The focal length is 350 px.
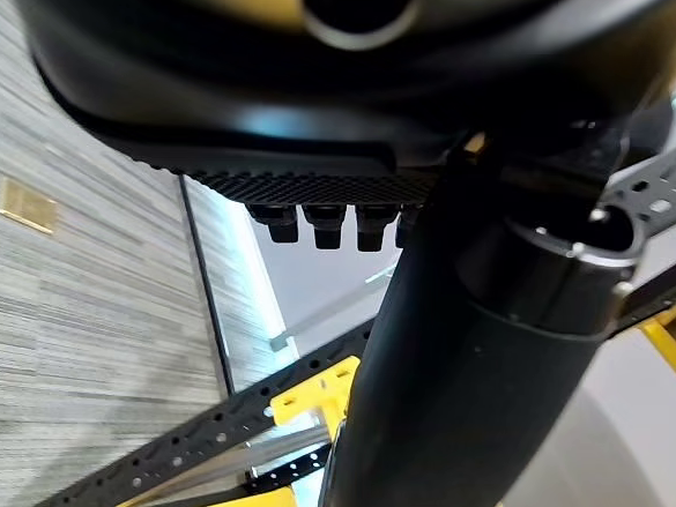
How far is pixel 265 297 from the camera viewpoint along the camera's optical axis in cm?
149.8

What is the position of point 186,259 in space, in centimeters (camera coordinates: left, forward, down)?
(54.9, 130.2, 2.3)

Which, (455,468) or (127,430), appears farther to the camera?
(127,430)

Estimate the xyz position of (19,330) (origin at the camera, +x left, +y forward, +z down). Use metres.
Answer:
(0.595, 0.672, 0.145)

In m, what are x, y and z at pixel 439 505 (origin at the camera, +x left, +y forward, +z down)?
(-0.023, 0.076, 0.057)

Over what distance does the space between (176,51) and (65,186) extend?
1.197 m

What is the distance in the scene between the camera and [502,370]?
6.4 cm

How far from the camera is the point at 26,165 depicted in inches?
36.20

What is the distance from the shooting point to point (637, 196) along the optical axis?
0.258 metres

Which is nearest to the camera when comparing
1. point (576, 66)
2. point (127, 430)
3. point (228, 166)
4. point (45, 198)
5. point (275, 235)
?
point (576, 66)

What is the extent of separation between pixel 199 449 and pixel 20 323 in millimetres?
579

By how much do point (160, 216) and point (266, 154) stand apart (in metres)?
1.413

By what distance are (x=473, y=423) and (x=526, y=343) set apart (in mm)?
21

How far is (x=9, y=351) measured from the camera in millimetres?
637

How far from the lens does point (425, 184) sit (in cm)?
7.5

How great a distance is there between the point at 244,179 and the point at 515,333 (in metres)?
0.063

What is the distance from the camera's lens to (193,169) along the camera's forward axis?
0.073 meters

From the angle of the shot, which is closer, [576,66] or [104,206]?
[576,66]

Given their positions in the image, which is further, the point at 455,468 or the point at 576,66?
the point at 455,468

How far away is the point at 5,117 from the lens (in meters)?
0.943

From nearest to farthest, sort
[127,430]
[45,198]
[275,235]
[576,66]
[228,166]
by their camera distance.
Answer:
1. [576,66]
2. [228,166]
3. [275,235]
4. [127,430]
5. [45,198]

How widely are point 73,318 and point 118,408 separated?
8.65 inches

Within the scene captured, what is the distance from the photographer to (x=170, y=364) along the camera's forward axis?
0.938 metres
